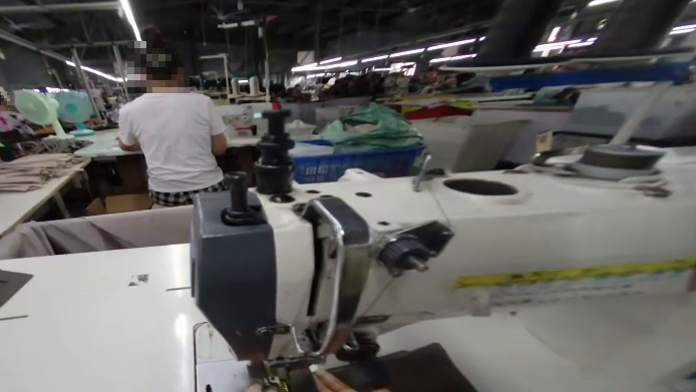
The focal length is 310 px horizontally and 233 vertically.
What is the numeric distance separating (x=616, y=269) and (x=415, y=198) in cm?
10.7

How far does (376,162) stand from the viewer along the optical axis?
1.664m

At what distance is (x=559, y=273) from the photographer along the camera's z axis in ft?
0.599

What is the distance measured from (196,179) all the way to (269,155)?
4.269ft

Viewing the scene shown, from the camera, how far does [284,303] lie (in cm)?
13.2

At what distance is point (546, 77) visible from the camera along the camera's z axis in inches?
23.38

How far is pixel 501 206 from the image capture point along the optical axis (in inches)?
6.69

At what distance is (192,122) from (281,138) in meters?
1.246

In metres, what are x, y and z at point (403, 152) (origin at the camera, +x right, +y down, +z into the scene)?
(0.214, -0.238, 1.629)

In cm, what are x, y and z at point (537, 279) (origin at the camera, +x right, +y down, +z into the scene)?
(8.5, 5.4, 18.0)

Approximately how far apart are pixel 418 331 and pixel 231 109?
5.685 ft

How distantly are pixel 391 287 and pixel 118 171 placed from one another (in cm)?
239.2

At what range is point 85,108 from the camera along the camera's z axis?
3.200 m

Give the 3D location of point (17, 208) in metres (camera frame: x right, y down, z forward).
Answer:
(-0.969, 0.012, 0.701)

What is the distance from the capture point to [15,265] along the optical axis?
12.97 inches

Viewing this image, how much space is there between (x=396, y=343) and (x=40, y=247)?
81.7cm

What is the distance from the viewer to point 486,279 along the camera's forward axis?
0.549 ft

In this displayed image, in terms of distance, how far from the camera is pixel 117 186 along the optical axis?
1.704m
